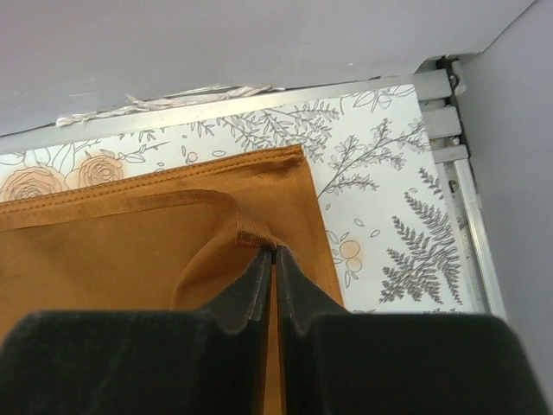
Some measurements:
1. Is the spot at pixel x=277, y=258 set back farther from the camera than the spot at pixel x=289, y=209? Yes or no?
No.
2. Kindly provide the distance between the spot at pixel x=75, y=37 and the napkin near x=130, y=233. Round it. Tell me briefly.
Estimated: 10 cm.
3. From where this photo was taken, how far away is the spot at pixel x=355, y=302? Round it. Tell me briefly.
Depth: 21 cm.
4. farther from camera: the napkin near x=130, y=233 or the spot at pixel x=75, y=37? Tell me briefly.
The napkin near x=130, y=233 is the more distant one.
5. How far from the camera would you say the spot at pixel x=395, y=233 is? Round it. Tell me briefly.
Estimated at 22 cm.
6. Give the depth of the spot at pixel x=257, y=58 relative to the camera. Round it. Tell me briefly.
I'd say 20 cm.
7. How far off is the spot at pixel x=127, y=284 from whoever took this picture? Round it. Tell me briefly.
Maybe 19 cm.
